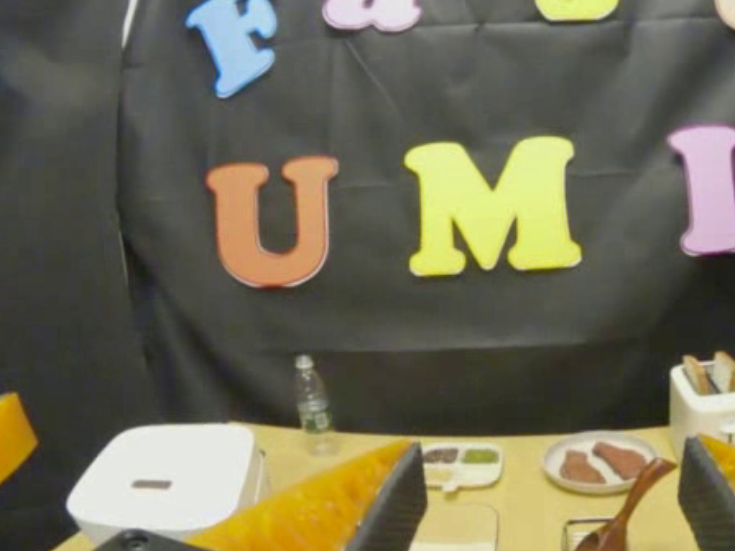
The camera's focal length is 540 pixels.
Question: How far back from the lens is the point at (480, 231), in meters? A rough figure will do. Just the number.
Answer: 1.10

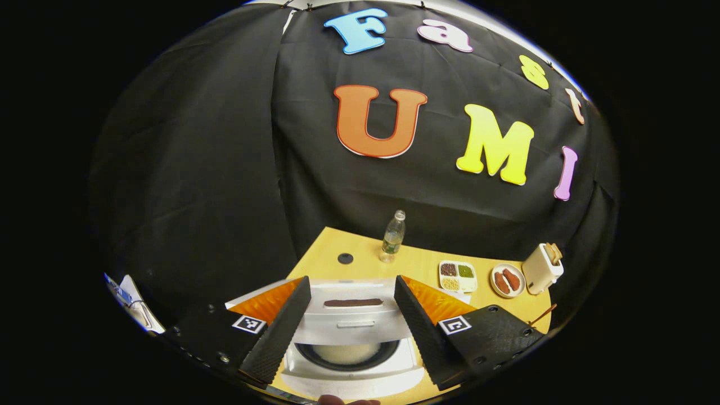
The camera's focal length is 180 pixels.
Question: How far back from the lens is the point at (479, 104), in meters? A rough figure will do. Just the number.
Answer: 0.45

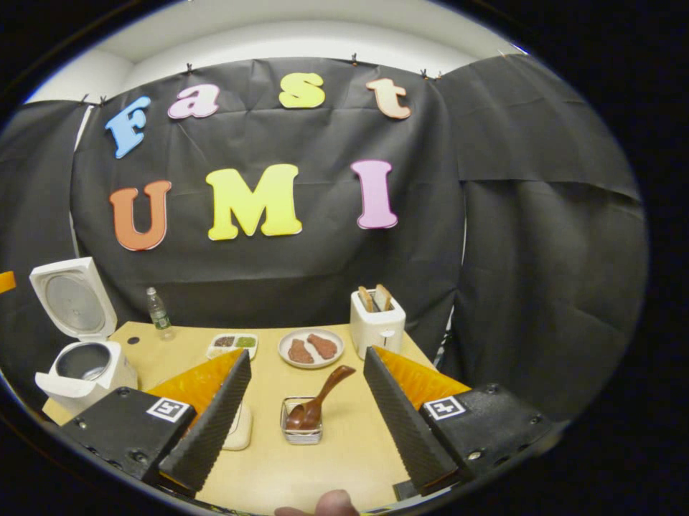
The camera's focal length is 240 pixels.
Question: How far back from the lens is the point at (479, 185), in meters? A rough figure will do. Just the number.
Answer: 0.88

